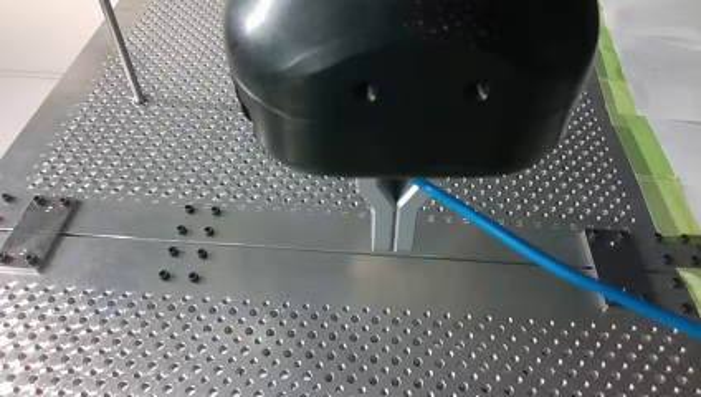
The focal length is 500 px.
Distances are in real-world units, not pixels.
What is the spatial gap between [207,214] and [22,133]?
0.298 m

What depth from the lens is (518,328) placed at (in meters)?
0.489

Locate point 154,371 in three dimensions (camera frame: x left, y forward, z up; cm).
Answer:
(18.1, 45.2, -14.1)

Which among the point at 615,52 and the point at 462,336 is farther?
the point at 615,52

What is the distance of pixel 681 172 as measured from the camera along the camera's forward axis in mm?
632

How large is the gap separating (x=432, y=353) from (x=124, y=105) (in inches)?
20.92

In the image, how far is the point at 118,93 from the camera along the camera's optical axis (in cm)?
71.2

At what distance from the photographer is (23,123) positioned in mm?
1684

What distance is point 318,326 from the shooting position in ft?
1.589

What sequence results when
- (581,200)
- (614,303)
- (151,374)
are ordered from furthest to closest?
(581,200)
(614,303)
(151,374)

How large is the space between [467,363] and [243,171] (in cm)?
34.3

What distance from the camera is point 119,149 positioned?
0.638m

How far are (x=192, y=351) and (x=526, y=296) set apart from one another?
0.330 meters

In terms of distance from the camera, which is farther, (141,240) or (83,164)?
(83,164)

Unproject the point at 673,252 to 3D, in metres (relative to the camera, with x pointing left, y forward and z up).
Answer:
(-0.348, 0.552, -0.042)

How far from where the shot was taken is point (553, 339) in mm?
481

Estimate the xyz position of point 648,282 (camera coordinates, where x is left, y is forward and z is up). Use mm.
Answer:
(-305, 526, -71)

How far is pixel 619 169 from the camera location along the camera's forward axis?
0.635 metres

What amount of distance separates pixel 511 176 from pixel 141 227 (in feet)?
1.442

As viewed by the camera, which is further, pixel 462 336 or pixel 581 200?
pixel 581 200

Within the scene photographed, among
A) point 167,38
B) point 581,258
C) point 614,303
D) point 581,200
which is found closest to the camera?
point 614,303

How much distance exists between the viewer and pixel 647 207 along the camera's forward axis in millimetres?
594

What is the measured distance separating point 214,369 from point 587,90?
637 mm
